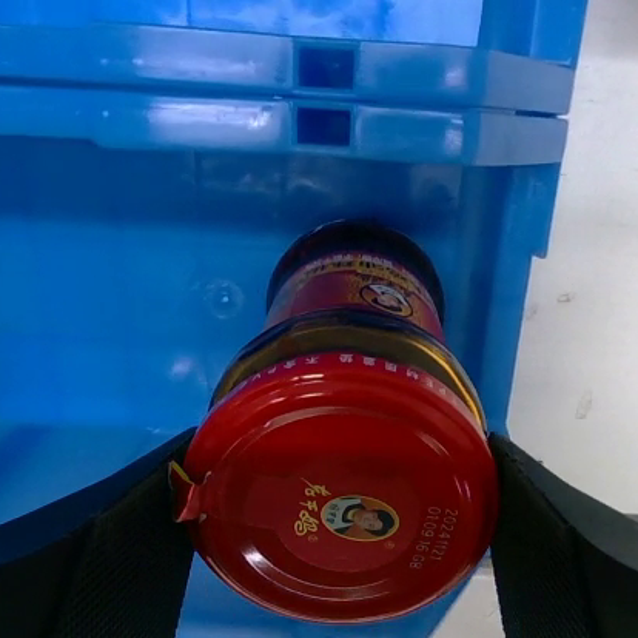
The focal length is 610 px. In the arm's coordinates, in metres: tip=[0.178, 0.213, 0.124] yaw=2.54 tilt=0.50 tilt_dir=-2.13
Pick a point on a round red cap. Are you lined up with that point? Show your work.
Round red cap: at (341, 490)
Where the gripper would land: (346, 446)
Error right in the image ≈ 0.001 m
Error up in the image ≈ 0.007 m, ignoring height (the point only appears below the landing spot because of the viewpoint)
Image right, in the arm's axes = (cos(yaw), sin(yaw)) = (cos(2.54), sin(2.54)) = (-0.824, 0.566)
Image up, in the arm's axes = (-sin(yaw), cos(yaw)) = (-0.566, -0.824)
Move = error right · image right + error up · image up = 0.001 · (-0.824, 0.566) + 0.007 · (-0.566, -0.824) = (-0.005, -0.005) m
Target = tip + move = (0.178, 0.213) + (-0.005, -0.005) = (0.173, 0.208) m
Distance to move = √((-0.005)² + (-0.005)²) = 0.007 m
Lined up (within 0.02 m)? 0.007 < 0.02, so yes
